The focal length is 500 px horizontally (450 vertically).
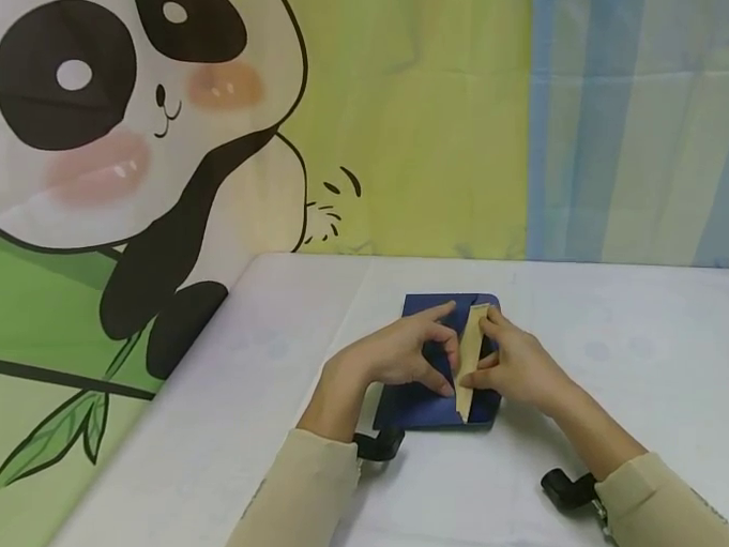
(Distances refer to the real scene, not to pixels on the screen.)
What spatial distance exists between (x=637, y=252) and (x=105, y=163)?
2.266ft

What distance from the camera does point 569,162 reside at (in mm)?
623

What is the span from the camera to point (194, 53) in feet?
2.06

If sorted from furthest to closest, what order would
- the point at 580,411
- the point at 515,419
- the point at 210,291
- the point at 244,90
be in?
the point at 210,291
the point at 244,90
the point at 515,419
the point at 580,411

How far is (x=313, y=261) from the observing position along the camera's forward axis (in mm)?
858

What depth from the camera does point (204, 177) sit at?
0.71m

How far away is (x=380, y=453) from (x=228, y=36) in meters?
0.56

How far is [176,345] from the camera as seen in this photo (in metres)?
0.72

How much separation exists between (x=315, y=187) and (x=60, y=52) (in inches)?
14.56

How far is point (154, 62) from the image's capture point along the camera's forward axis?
0.57m

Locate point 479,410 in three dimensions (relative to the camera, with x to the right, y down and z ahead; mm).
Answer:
(133, 174, 578)

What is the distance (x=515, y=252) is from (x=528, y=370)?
30.8 cm

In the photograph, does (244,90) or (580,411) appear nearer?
(580,411)

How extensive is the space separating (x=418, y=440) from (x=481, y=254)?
34.3cm

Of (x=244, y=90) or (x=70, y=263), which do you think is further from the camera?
(x=244, y=90)

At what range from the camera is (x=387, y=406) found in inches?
23.73

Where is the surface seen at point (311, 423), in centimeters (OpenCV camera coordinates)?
(-4.6, 15.4, 49.9)

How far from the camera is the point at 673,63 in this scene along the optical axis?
1.641ft

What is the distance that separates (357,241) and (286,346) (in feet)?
0.74

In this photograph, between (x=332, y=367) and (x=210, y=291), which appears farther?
(x=210, y=291)

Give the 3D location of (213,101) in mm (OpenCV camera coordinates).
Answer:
(-196, -252, 679)

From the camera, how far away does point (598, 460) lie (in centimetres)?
43.7

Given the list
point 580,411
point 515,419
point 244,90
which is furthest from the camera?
point 244,90
